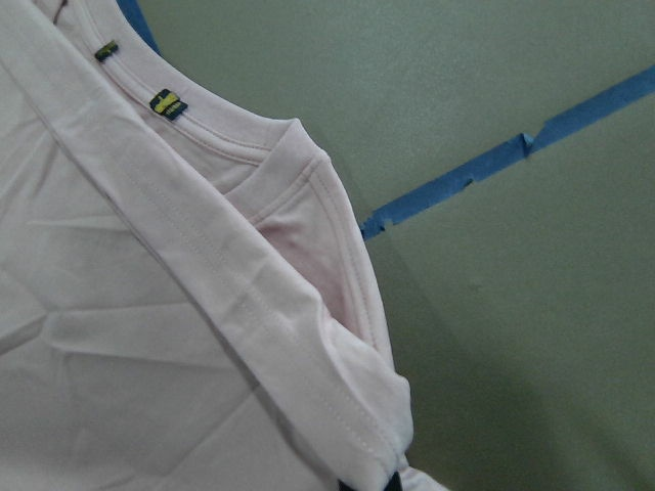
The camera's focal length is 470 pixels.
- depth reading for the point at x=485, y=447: 6.7 inches
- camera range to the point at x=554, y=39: 8.1 inches
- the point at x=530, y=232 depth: 7.4 inches
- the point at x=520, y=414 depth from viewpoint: 6.8 inches
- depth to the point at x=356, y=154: 8.2 inches
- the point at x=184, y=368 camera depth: 7.7 inches
